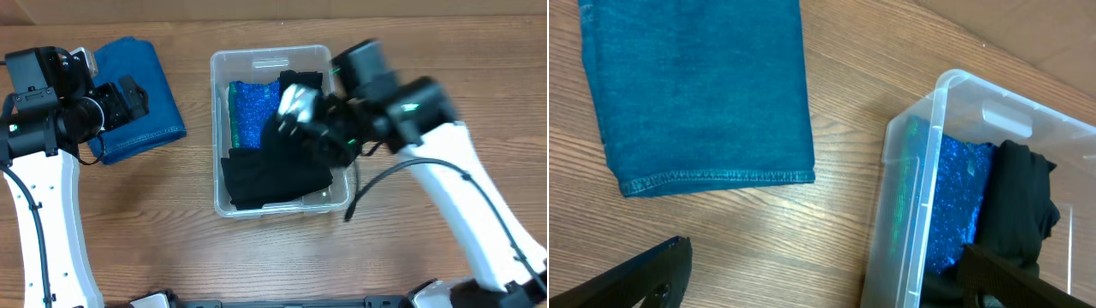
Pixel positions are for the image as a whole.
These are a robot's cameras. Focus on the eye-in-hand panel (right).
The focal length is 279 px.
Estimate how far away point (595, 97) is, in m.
0.27
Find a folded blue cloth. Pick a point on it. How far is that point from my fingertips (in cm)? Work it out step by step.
Where the fingertips would meet: pixel (821, 253), depth ≈ 9.5 cm
Folded blue cloth: pixel (696, 86), depth ≈ 28.8 cm
Ahead = object depth − fingertip depth = 28.8 − 9.5 = 19.3 cm
Right of the fingertips ≈ -13.3 cm
Down from the fingertips ≈ -10.6 cm
Straight-line distance = √(ahead² + right² + down²) = √(19.3² + (-13.3)² + (-10.6)²) = 25.7 cm
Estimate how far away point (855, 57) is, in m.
0.42
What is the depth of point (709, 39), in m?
0.30
